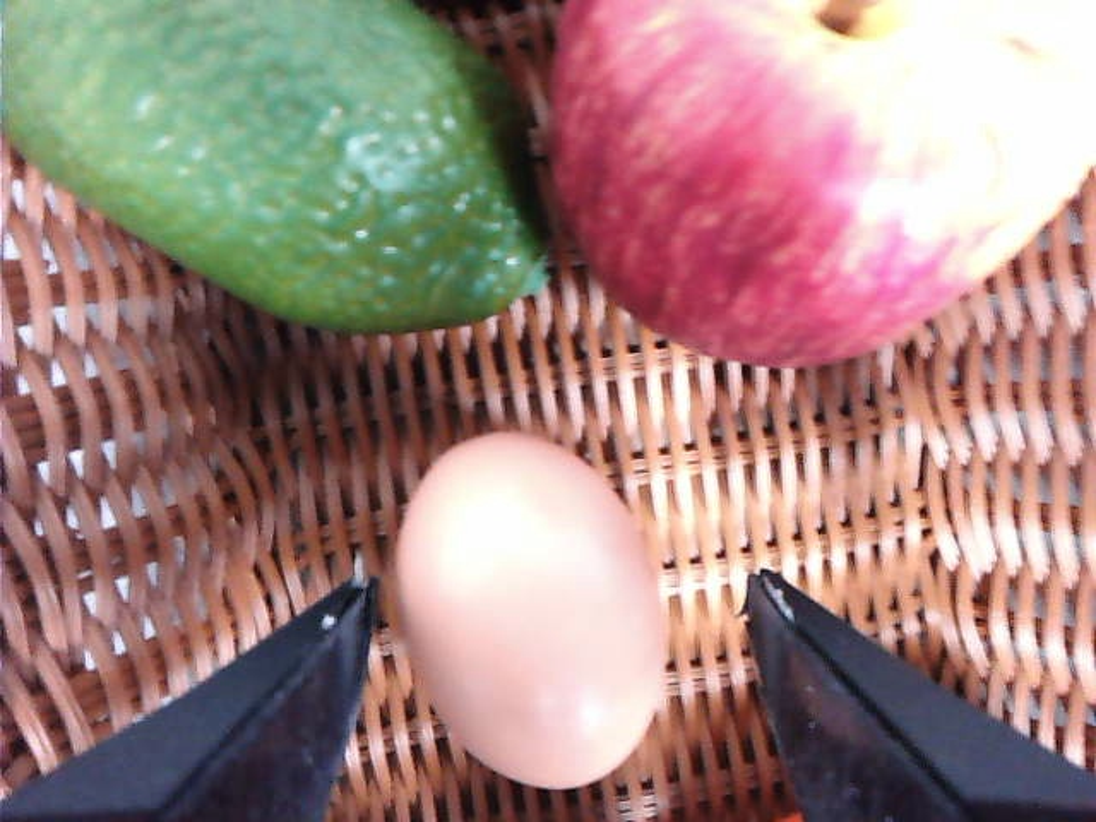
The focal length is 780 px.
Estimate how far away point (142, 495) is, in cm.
12.9
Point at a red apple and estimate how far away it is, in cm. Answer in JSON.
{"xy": [790, 175], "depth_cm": 8.3}
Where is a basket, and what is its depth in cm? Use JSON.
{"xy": [214, 458], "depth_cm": 14.3}
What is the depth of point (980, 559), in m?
0.15
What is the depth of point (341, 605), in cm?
11.1
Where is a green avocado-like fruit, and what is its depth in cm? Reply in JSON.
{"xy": [317, 153], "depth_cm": 9.9}
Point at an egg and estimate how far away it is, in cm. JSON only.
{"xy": [531, 607], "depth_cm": 11.7}
